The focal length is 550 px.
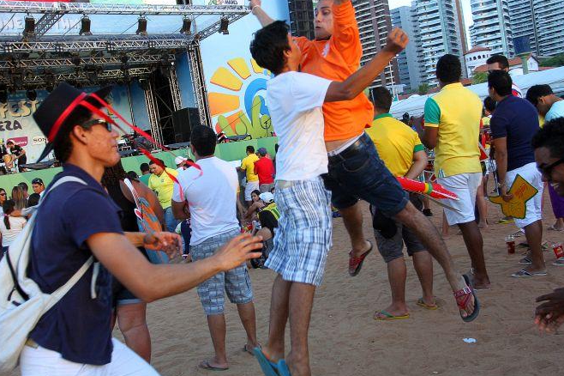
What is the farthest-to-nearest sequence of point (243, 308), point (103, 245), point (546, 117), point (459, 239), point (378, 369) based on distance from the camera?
point (459, 239), point (546, 117), point (243, 308), point (378, 369), point (103, 245)

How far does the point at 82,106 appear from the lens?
227cm

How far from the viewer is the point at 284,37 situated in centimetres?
335

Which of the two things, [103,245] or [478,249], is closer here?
[103,245]

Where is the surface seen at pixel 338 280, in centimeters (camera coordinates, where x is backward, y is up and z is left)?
(-758, -127, -77)

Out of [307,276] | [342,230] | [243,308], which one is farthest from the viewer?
[342,230]

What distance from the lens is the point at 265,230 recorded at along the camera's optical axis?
2.44 metres

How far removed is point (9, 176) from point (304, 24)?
13.9 metres

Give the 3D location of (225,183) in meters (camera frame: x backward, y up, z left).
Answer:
(-5.04, 0.04, 0.52)

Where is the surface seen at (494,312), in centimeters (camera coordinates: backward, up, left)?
(-507, -114, -194)

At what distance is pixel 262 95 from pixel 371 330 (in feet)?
58.8

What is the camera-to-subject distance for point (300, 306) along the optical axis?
324 centimetres

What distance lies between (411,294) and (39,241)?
4.82m

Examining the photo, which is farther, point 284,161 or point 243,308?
point 243,308

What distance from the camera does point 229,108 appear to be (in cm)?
2149

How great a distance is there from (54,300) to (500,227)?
336 inches

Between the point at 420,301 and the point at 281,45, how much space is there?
334 cm

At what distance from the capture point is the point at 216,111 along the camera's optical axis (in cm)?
2112

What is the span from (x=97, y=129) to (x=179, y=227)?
7.77 metres

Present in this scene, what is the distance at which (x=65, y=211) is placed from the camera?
2053 mm

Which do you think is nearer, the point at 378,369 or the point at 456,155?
the point at 378,369

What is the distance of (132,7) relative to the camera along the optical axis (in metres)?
17.5

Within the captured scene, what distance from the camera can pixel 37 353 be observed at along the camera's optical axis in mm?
2144
